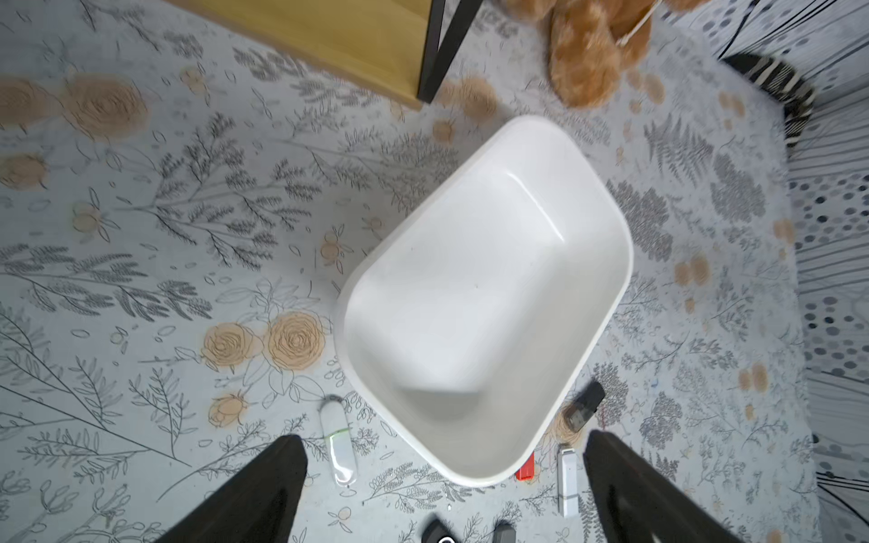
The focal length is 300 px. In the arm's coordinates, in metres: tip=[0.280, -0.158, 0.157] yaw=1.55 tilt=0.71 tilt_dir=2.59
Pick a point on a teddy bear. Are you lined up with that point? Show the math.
Teddy bear: pixel (583, 70)
Where the gripper would land if lowered straight down: (356, 365)
Error right in the image ≈ 0.211 m
Error up in the image ≈ 0.266 m
Image right, in the arm's axes = (cos(yaw), sin(yaw)) = (cos(1.55), sin(1.55)) = (0.021, 1.000)
Image up, in the arm's axes = (-sin(yaw), cos(yaw)) = (-1.000, 0.021)
Move = error right × image right + error up × image up = 0.211 × (0.021, 1.000) + 0.266 × (-1.000, 0.021) = (-0.262, 0.217) m
New position = tip + move = (0.280, -0.158) + (-0.262, 0.217) = (0.018, 0.059) m
Distance to move = √((-0.262)² + 0.217²) = 0.340 m
Lined up (within 0.02 m)? 0.340 ≥ 0.02, so no
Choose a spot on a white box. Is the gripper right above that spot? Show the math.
White box: pixel (484, 301)
Where the gripper would land if lowered straight down: (356, 365)
Error right in the image ≈ 0.113 m
Error up in the image ≈ 0.047 m
Image right, in the arm's axes = (cos(yaw), sin(yaw)) = (cos(1.55), sin(1.55)) = (0.021, 1.000)
Image up, in the arm's axes = (-sin(yaw), cos(yaw)) = (-1.000, 0.021)
Move = error right × image right + error up × image up = 0.113 × (0.021, 1.000) + 0.047 × (-1.000, 0.021) = (-0.045, 0.114) m
New position = tip + move = (0.280, -0.158) + (-0.045, 0.114) = (0.235, -0.044) m
Distance to move = √((-0.045)² + 0.114²) = 0.123 m
Lined up (within 0.02 m)? 0.123 ≥ 0.02, so no
